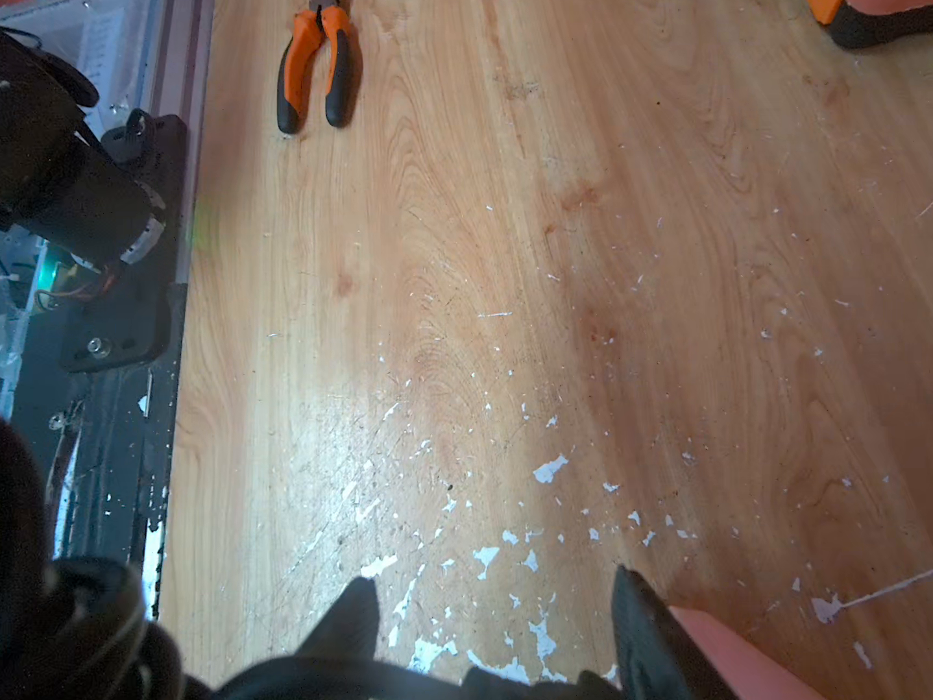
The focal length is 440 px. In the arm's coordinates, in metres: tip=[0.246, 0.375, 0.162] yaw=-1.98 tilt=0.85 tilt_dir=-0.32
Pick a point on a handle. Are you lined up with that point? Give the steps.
Handle: pixel (335, 19)
Spot straight below the gripper: (528, 562)
Gap right in the picture: about -0.148 m
Gap up in the picture: about 0.375 m
Picture right, in the arm's axes = (cos(yaw), sin(yaw)) = (cos(-1.98), sin(-1.98)) = (-0.398, -0.917)
Picture up, in the arm's axes = (-sin(yaw), cos(yaw)) = (0.917, -0.398)
Move = gap right * picture right + gap up * picture up = -0.148 * (-0.398, -0.917) + 0.375 * (0.917, -0.398) = (0.403, -0.014) m
Goal = tip + move = (0.246, 0.375) + (0.403, -0.014) = (0.649, 0.361) m
Length of the move = sqrt(0.403^2 + (-0.014)^2) = 0.403 m
Lined up (within 0.02 m)? 0.403 >= 0.02, so no
